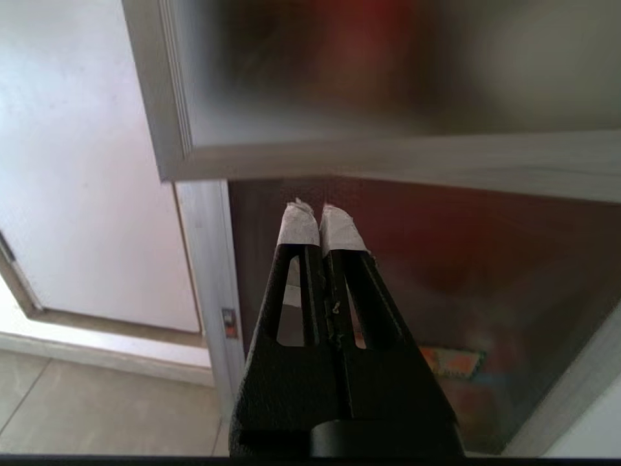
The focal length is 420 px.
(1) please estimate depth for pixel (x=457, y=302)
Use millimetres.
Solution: approx. 620 millimetres
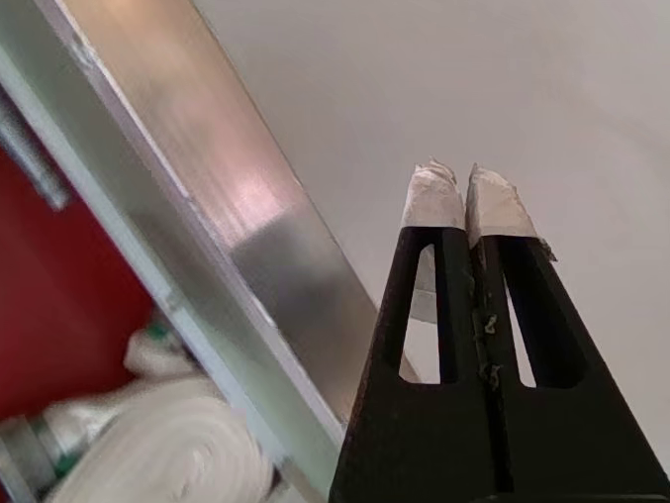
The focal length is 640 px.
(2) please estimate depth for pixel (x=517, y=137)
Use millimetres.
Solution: approx. 392 millimetres
